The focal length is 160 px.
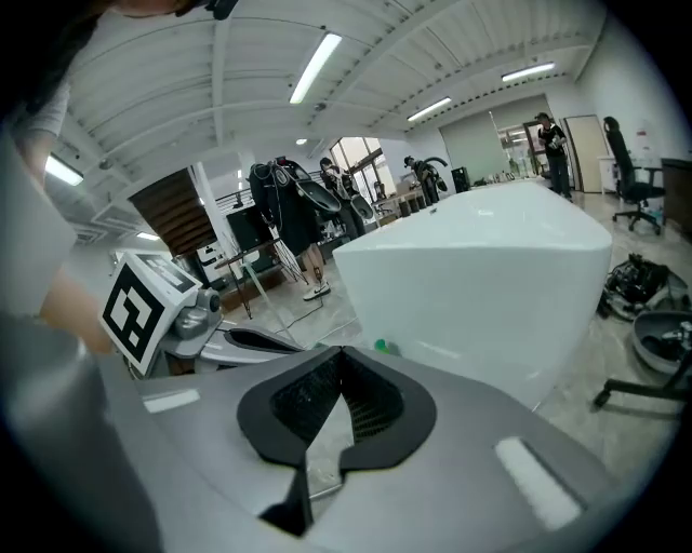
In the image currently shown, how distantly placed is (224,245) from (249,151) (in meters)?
1.75

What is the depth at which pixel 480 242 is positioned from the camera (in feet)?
0.74

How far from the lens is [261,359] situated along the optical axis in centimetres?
11.5

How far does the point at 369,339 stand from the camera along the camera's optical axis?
0.70 meters

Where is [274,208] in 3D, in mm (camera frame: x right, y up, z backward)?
(-693, 624, -1444)

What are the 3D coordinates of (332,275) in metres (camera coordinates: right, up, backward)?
(-0.173, -0.038, -2.146)

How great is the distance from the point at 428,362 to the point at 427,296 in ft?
0.86

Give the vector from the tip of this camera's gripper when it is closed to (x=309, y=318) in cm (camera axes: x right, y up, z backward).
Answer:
(-29.6, -32.9, -122.4)

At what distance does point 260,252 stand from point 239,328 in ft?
10.25

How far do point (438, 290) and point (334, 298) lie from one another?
1.24 meters

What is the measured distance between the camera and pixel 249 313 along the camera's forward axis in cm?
182.8

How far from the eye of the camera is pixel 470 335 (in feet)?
0.98

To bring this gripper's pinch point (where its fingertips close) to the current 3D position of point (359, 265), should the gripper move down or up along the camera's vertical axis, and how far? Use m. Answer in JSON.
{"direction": "up", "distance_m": 0.079}

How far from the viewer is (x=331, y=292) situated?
1687 millimetres

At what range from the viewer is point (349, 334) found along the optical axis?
96.3cm

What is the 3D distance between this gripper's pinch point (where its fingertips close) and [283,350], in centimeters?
7.4

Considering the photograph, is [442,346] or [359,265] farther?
[359,265]

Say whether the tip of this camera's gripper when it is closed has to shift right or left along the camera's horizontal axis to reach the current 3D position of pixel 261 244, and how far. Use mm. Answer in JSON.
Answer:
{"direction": "left", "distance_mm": 964}

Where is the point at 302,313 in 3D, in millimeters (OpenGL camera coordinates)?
(-399, -376, -1445)

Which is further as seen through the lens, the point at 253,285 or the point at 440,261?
the point at 253,285

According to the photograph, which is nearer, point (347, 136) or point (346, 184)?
point (346, 184)

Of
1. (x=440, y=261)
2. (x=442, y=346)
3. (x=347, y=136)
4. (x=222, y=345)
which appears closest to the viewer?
(x=222, y=345)

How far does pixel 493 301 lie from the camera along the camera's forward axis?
9.25 inches

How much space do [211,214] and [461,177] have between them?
20.004 ft

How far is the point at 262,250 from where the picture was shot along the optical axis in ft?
9.40

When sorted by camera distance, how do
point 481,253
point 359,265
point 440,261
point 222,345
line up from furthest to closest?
point 359,265
point 440,261
point 481,253
point 222,345

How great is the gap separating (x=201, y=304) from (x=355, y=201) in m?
2.58
